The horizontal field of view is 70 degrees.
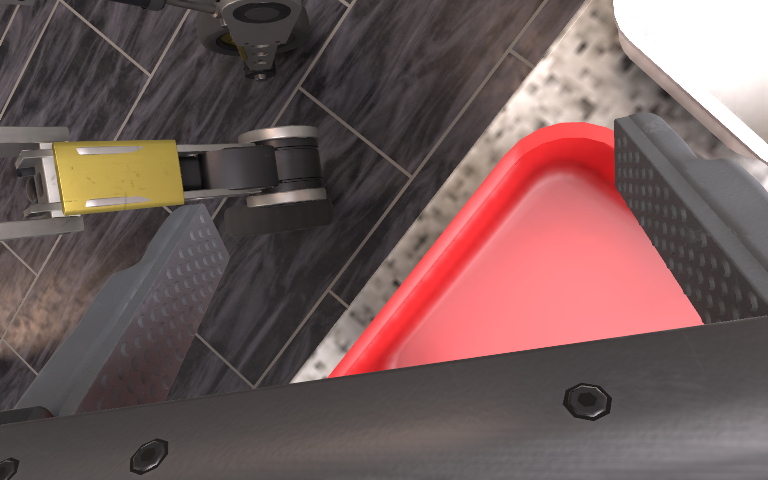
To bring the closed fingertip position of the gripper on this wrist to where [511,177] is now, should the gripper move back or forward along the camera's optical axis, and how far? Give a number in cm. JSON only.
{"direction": "forward", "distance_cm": 5.1}

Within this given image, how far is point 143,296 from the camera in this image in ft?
0.398

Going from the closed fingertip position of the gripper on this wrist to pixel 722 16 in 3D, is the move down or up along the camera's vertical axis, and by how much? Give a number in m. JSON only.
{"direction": "up", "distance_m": 0.084}

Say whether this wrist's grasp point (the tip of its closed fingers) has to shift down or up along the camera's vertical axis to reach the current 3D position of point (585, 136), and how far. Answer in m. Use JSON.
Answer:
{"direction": "up", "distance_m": 0.021}

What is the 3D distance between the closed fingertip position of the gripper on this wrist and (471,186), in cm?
13.4

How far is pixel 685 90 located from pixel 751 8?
7.0 centimetres

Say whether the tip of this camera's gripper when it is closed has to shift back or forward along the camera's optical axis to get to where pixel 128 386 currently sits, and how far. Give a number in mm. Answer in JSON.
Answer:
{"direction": "back", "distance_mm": 42}

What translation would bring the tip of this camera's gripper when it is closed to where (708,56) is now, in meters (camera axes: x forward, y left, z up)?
(0.090, -0.137, 0.068)

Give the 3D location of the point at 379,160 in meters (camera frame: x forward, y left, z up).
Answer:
(1.117, 0.009, 0.161)

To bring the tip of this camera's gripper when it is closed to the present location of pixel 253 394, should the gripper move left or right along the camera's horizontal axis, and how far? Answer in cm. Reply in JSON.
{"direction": "left", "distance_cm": 2.2}

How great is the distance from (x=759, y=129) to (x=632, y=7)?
76 mm

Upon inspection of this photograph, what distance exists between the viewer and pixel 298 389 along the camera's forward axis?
0.069 metres

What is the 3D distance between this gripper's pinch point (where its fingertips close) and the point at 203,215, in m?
0.056

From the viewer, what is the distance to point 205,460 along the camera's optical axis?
63mm

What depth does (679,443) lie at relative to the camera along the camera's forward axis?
5.1 cm

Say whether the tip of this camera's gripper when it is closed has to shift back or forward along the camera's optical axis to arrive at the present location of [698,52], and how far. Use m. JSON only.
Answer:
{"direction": "forward", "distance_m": 0.091}

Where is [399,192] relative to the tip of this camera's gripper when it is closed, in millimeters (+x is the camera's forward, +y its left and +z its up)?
(961, -26, 83)

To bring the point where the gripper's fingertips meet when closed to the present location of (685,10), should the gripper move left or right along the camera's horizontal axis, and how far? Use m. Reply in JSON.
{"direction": "right", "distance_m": 0.127}

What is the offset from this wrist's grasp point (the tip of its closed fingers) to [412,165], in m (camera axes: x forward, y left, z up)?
(0.947, -0.051, 0.136)
